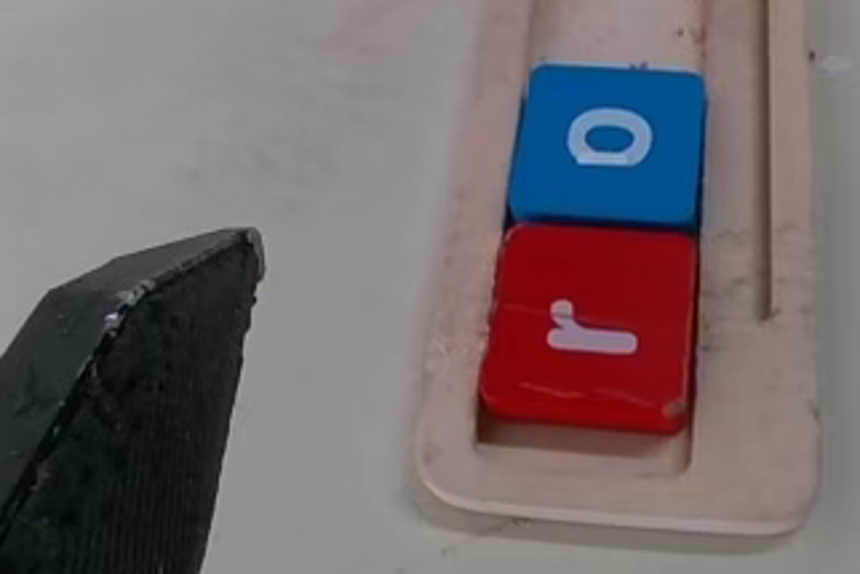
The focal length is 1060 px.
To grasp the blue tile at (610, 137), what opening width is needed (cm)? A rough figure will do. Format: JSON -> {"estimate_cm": 3}
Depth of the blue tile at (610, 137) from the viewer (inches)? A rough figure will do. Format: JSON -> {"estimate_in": 7}
